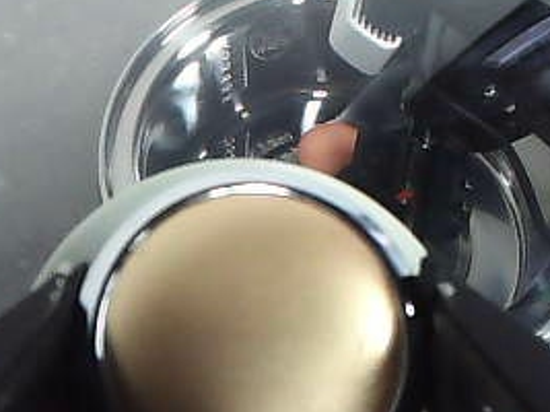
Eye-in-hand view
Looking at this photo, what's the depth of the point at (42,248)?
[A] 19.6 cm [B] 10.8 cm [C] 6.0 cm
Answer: A
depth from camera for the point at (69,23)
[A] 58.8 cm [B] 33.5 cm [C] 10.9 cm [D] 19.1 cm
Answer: D
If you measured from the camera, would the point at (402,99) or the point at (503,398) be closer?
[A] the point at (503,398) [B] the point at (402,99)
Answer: A
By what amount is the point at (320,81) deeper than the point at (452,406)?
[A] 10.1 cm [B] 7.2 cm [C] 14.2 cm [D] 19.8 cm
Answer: A
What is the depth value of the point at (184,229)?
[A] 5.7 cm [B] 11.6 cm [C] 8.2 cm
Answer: B
